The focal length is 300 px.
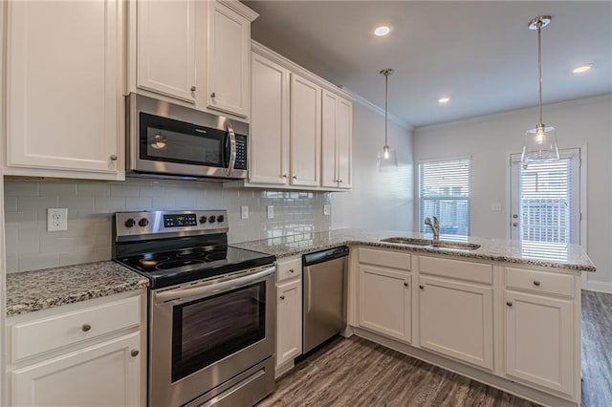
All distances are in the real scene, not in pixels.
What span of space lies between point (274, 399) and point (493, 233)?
4468 mm

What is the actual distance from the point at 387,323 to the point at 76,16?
281 cm

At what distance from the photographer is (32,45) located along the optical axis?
1.30 meters

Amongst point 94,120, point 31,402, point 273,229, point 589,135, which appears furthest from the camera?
point 589,135

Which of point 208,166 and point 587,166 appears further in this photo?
point 587,166

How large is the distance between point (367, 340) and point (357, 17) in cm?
269

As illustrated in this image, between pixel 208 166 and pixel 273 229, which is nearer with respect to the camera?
pixel 208 166

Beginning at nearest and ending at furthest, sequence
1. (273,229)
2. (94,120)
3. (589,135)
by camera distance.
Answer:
(94,120)
(273,229)
(589,135)

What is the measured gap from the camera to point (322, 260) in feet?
8.04

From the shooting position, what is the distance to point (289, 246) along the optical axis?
2396 millimetres

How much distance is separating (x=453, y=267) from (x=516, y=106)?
359 cm

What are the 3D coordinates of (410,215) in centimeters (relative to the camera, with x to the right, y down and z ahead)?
(195, 22, 562)

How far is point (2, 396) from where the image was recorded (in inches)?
35.2

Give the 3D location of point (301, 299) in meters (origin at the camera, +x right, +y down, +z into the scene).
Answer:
(-0.03, 0.72, 2.27)

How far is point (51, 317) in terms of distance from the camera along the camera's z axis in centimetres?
115

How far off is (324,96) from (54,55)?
2081 millimetres

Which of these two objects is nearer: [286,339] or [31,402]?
[31,402]

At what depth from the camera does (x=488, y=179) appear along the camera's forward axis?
4.93m

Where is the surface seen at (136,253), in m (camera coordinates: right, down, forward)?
(-1.04, 0.31, 1.85)

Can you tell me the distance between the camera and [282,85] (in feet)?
8.14

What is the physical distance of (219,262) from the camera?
174 cm

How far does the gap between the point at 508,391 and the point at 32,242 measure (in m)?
2.99

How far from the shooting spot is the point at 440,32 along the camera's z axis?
8.14ft
